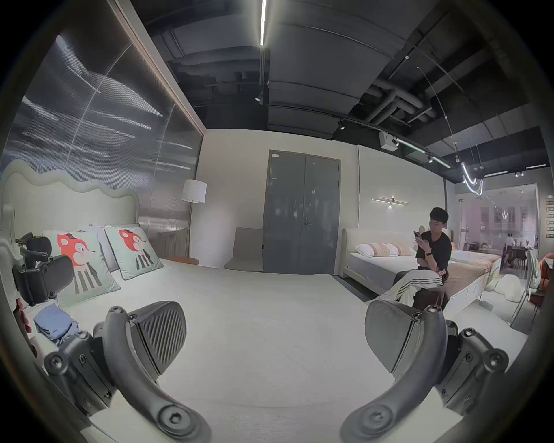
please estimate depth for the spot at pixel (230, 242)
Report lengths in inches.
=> About 112.3 inches
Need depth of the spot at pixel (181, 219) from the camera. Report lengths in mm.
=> About 2485 millimetres
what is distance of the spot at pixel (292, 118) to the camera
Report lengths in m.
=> About 2.529 metres
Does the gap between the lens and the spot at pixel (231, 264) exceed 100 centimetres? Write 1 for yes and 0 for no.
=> 1
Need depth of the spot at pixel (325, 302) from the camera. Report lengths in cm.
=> About 84.0 centimetres
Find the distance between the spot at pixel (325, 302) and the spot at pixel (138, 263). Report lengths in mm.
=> About 1234 millimetres
